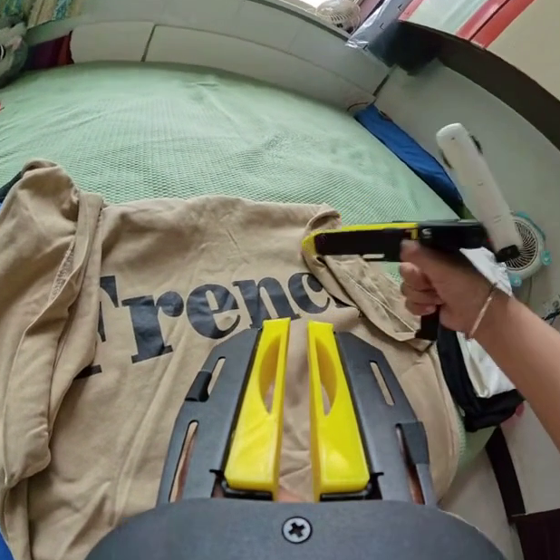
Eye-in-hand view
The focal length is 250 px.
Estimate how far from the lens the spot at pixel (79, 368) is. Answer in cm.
I'd say 14.9 cm.
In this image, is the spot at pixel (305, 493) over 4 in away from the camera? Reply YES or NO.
YES
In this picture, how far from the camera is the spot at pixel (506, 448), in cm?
The depth is 81.7 cm.
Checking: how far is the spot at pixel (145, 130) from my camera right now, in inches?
I'd estimate 17.4 in.
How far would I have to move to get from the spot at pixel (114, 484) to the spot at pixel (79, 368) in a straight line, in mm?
My estimate is 91 mm.
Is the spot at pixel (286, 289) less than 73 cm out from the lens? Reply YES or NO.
YES
